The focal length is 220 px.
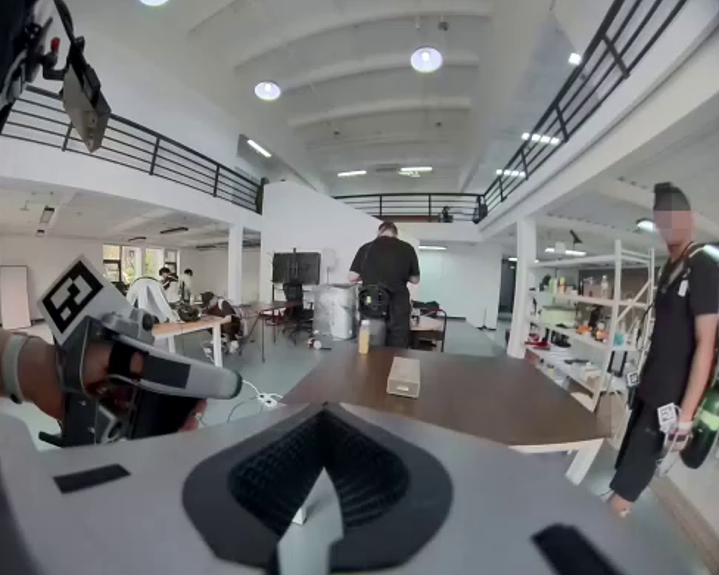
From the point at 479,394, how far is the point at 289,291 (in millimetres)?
4010

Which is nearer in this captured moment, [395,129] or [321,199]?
[321,199]

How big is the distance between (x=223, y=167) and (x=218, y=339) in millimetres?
4219

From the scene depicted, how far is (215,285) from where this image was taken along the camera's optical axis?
7261 millimetres

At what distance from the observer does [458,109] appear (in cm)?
507.5

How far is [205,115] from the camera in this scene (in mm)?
3442

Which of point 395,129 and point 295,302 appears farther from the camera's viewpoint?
point 395,129

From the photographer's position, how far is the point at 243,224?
4781mm

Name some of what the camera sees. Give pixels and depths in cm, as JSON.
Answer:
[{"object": "box", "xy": [404, 378], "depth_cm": 82.5}]

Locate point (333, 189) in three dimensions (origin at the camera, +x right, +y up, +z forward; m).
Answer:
(-1.038, 4.282, 9.267)

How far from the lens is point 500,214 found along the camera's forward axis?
162.14 inches

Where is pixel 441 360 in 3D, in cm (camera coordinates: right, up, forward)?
(45.9, -39.6, 118.7)

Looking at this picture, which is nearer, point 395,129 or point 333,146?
point 395,129

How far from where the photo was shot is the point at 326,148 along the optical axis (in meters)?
7.331

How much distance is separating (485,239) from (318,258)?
403.8 centimetres

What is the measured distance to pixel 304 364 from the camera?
2.767 metres

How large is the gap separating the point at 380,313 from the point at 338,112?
21.387 ft

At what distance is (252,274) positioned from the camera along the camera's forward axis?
7227 millimetres
